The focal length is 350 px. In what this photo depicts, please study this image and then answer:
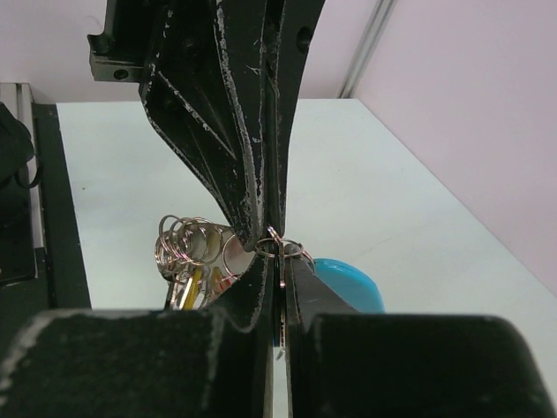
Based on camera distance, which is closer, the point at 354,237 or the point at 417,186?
the point at 354,237

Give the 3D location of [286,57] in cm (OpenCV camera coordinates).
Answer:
(0.3, -5.9, 13.4)

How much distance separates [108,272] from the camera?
0.416 meters

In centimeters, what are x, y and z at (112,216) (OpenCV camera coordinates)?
(-22.6, 1.1, 47.0)

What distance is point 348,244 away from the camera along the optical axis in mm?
552

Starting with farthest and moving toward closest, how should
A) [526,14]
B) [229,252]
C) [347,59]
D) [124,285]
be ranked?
[347,59], [526,14], [124,285], [229,252]

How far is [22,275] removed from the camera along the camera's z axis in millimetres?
378

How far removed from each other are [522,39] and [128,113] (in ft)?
2.297

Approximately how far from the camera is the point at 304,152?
2.275ft

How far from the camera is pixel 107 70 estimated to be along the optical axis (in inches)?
5.82

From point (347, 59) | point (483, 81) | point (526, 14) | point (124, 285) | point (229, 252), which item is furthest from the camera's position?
point (347, 59)

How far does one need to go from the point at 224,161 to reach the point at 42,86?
0.658m

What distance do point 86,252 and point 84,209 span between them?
7.2 centimetres

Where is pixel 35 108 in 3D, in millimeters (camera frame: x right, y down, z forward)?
(-409, -170, 581)

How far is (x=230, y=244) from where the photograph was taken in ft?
0.578

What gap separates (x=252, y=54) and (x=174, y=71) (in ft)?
0.125

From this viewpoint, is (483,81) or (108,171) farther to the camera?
(483,81)

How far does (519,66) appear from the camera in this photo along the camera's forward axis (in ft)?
1.927

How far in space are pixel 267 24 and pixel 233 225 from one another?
80 mm

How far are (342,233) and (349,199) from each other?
92mm

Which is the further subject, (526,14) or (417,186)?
(417,186)

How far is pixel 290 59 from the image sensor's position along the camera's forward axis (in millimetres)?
135

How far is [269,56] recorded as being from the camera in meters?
0.132
